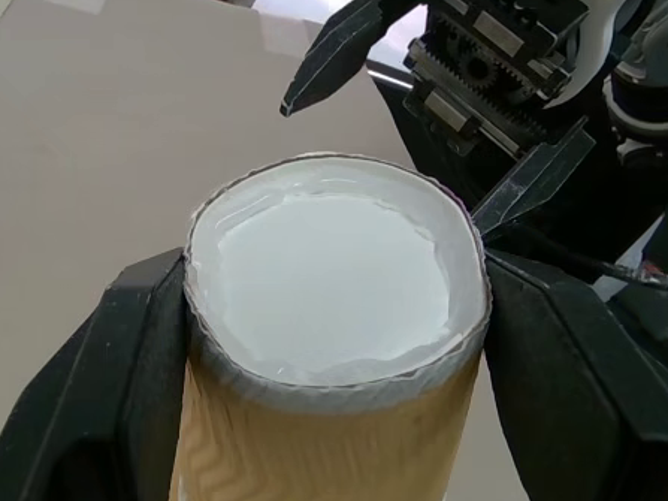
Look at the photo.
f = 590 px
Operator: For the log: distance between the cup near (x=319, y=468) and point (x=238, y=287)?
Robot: approx. 0.029 m
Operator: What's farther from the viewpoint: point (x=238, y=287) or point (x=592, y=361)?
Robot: point (x=238, y=287)
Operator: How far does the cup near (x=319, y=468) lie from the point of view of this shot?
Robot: approx. 0.087 m
